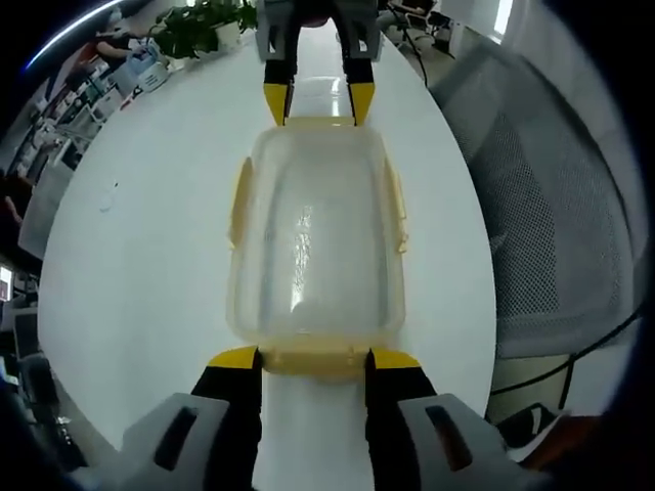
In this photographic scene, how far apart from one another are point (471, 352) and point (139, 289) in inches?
14.57

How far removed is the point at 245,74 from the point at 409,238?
0.48m

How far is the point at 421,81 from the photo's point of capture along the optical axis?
296mm

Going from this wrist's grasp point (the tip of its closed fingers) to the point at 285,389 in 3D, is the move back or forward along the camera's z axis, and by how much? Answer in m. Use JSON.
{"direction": "forward", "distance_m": 0.030}

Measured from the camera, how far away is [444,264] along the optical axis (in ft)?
0.59

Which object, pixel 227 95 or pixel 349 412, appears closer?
pixel 349 412

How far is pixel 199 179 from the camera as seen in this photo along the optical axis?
236 mm

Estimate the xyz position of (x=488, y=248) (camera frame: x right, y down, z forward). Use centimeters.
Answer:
(17.7, 0.0, 18.3)

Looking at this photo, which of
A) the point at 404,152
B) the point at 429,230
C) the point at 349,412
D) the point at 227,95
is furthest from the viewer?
the point at 227,95

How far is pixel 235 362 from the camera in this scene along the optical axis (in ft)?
0.28

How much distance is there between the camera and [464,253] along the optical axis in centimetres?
18.4

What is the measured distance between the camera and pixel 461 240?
18.8 cm

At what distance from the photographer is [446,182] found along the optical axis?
21.1cm

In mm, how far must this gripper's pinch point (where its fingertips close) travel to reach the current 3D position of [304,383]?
71

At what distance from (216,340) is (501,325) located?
286 millimetres

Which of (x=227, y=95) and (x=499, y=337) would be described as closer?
(x=499, y=337)

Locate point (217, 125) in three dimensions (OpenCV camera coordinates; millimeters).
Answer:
(-168, -194, 273)

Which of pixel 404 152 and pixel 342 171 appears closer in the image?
pixel 342 171

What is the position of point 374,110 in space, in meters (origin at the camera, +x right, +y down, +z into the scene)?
(0.072, -0.194, 0.258)

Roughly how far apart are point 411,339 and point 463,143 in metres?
0.28

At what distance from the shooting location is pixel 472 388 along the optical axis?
0.14 metres

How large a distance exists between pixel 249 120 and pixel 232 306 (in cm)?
26.1

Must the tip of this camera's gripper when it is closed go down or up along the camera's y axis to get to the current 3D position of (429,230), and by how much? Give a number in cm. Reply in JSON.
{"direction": "up", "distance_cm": 6.7}

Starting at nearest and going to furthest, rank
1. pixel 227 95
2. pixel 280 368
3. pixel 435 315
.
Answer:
pixel 280 368, pixel 435 315, pixel 227 95

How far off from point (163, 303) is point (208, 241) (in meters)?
0.09

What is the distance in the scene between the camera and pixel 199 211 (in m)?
0.22

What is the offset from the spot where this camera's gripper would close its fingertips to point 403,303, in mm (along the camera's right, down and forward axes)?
(68, -5, 41)
